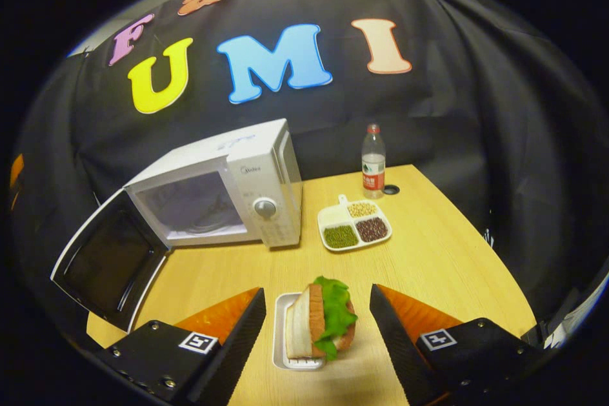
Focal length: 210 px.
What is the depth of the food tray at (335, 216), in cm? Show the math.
Real size ≈ 15.3 cm
Opposite edges: (319, 228), (383, 213)
Size in the image = √((383 - 319)² + (228 - 213)²) = 66 px
Depth = focal length · real size / size in the image = 210 · 15.3 / 66 = 48.7 cm
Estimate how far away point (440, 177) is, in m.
0.660
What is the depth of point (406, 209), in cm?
47.7
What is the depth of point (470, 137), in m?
0.580
